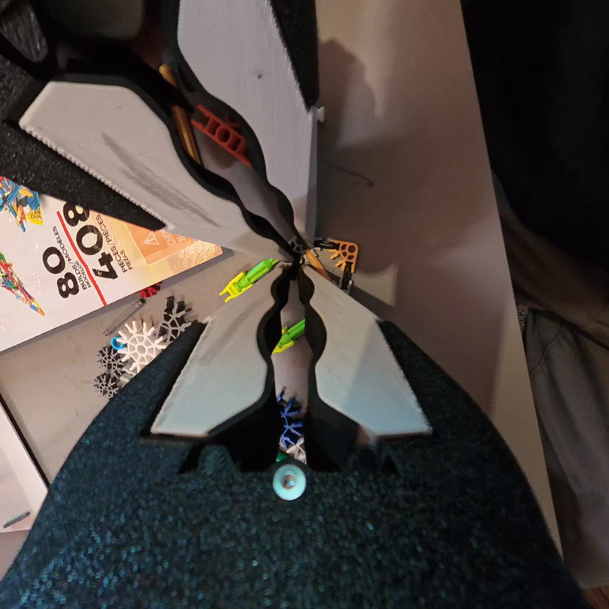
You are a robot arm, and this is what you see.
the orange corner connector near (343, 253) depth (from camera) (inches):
5.7
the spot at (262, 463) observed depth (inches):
7.0
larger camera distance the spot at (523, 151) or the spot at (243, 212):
spot at (523, 151)
